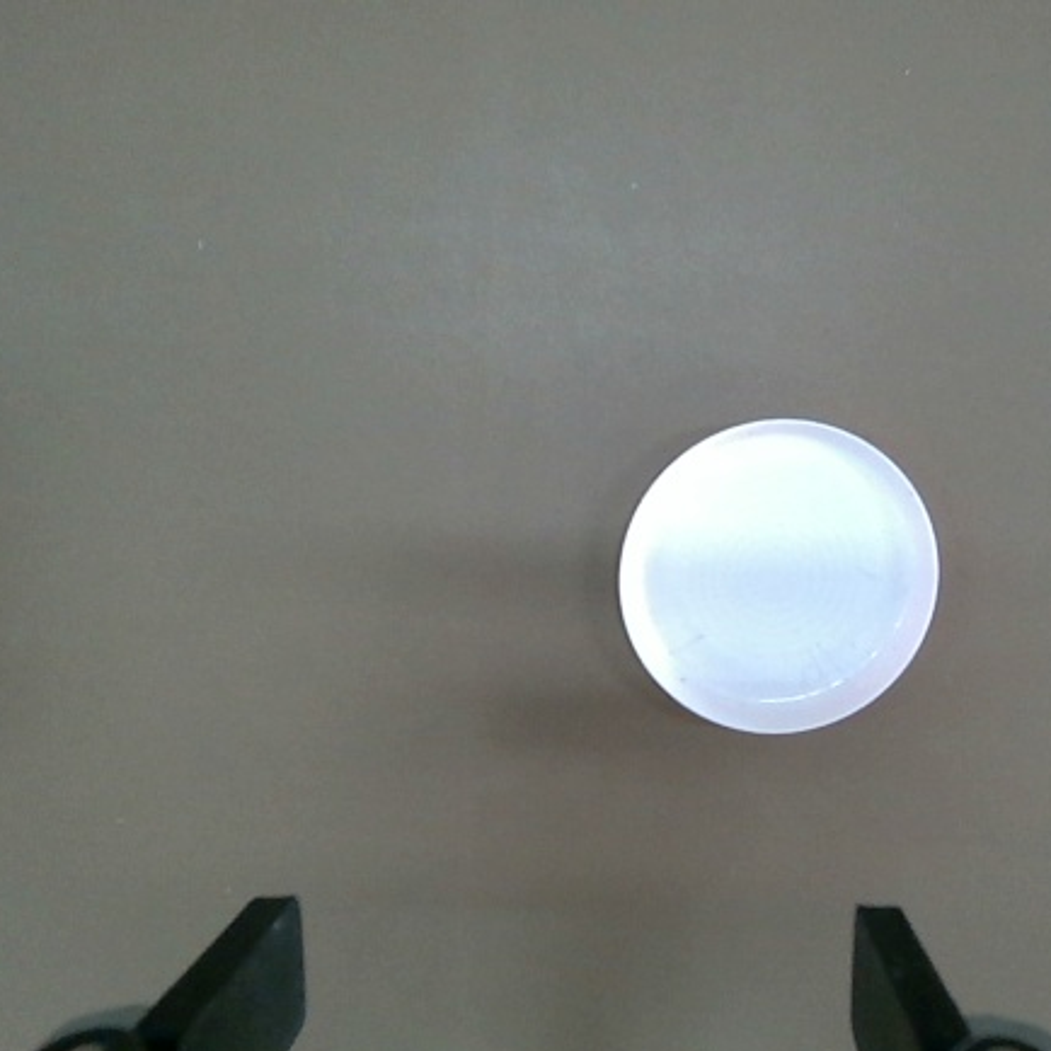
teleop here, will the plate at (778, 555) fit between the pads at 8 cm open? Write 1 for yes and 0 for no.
0
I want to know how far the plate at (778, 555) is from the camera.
55.4 cm
